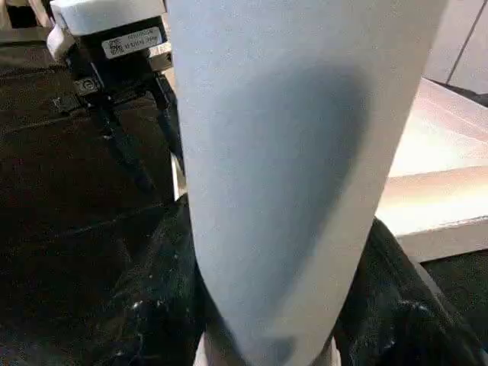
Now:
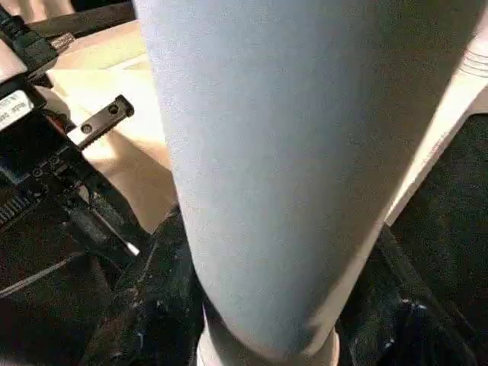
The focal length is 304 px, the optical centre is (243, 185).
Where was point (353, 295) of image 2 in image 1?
on the gripper
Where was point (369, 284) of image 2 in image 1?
on the gripper
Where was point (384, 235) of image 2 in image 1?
on the gripper
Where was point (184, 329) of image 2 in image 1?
on the gripper
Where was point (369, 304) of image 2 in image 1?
on the gripper
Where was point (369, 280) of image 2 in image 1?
on the gripper
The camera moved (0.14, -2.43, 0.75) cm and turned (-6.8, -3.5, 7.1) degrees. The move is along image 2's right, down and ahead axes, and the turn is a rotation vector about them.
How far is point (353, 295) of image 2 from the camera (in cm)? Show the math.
In image 1: it moves with the camera, so can't triangulate
Estimated depth ≈ 7.7 cm
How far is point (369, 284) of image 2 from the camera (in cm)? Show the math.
In image 1: it moves with the camera, so can't triangulate
Estimated depth ≈ 7.2 cm
